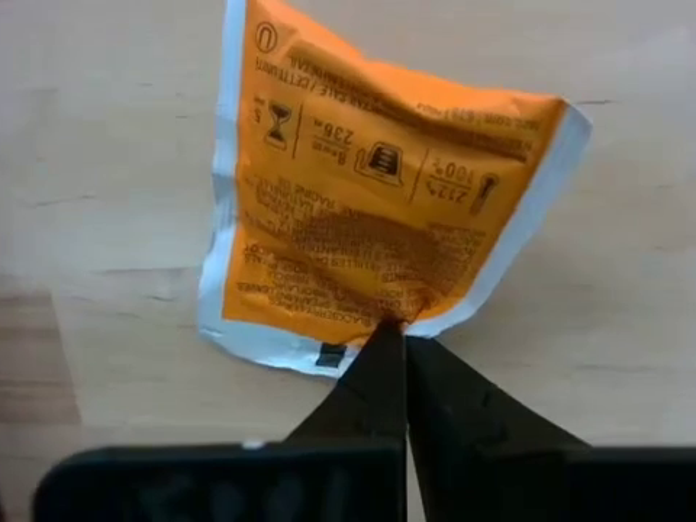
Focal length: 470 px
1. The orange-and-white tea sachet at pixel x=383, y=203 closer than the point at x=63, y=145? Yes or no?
yes
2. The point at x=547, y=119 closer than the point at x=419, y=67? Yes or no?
yes
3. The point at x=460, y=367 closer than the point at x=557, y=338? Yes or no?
yes
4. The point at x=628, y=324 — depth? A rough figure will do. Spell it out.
four inches
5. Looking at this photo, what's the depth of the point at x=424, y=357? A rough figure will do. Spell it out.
three inches
